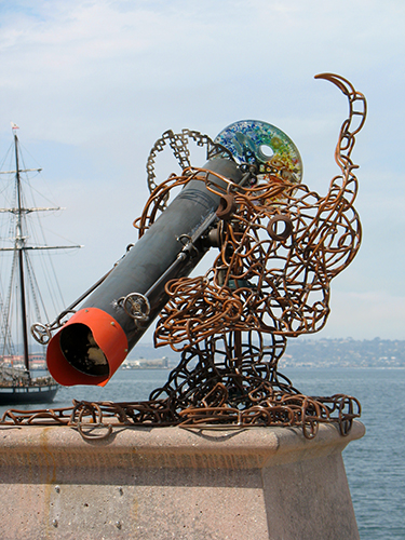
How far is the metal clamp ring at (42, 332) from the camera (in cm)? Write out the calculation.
Edges: (41, 323), (41, 344)
Actual size ≈ 17.7 cm
Size in pixels = 344 - 323 = 21 px
Focal length ≈ 690 px
Distance from the camera = focal length · actual size / size in pixels = 690 · 17.7 / 21 = 581.6 cm
